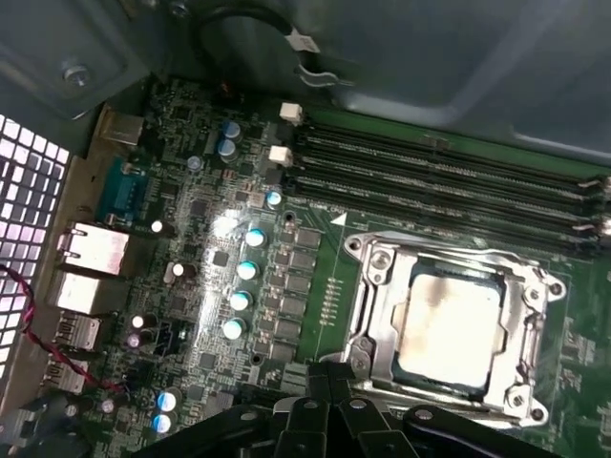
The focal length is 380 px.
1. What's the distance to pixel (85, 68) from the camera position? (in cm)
11.5 cm
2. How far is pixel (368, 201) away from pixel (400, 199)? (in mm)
15 mm
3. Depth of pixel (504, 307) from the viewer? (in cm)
16.5 cm
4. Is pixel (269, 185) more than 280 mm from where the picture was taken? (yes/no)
no
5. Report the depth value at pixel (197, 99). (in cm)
18.7 cm
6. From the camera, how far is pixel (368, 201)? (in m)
0.178 m
